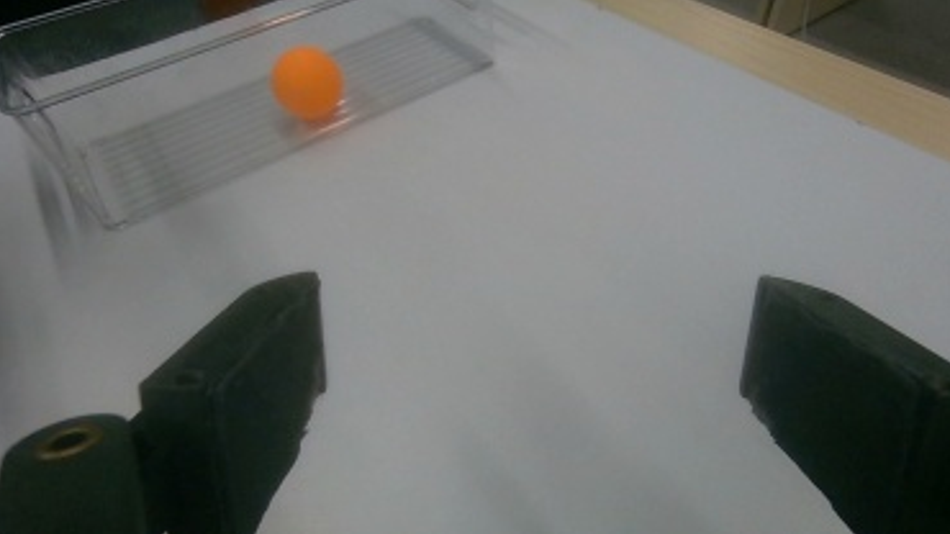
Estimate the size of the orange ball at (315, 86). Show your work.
Real span ~ 3.9 cm
Endpoints: (276, 67), (341, 99)
Apparent span = sqrt((341 - 276)**2 + (99 - 67)**2) = 72 px
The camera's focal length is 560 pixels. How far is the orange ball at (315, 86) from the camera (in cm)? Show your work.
Distance from the camera = focal length * real span / apparent span = 560 * 3.9 / 72 = 30.3 cm
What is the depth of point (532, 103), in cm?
33.8
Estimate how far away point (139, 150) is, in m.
0.273
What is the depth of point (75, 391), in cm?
22.5
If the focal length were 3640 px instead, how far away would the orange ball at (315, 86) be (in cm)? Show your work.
Distance from the camera = focal length * real span / apparent span = 3640 * 3.9 / 72 = 197.2 cm
